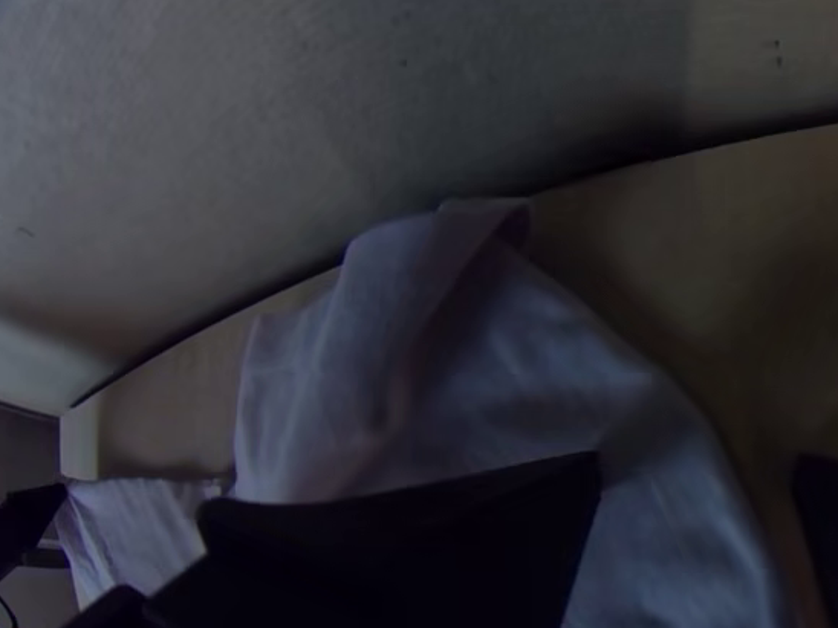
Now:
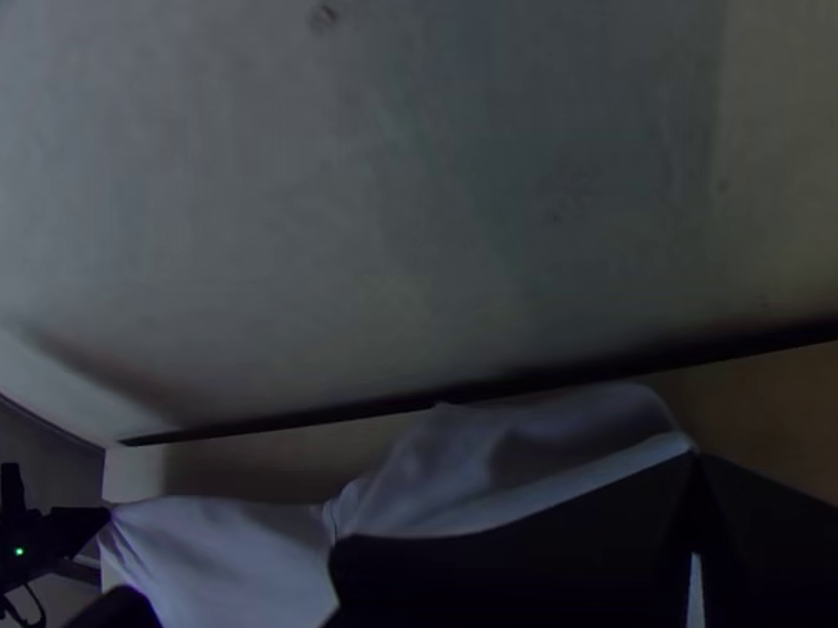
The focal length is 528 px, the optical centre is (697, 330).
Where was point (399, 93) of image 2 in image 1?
out of view
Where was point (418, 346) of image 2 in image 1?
[294, 178]
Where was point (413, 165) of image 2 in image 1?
out of view
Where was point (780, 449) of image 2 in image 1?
[828, 269]
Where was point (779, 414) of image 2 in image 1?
[820, 215]
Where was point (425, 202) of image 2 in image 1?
out of view
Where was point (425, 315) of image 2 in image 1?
[289, 118]
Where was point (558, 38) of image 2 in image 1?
out of view
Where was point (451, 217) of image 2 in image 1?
out of view
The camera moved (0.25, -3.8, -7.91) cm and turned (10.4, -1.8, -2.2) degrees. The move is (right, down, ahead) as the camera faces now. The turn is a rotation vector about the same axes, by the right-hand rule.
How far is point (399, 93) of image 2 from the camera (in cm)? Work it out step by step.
In image 1: out of view, so can't triangulate
Depth ~ 10.5 cm
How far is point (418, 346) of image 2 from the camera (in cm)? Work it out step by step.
In image 1: (294, 178)
Lens distortion: too large to triangulate
Depth ~ 22.2 cm
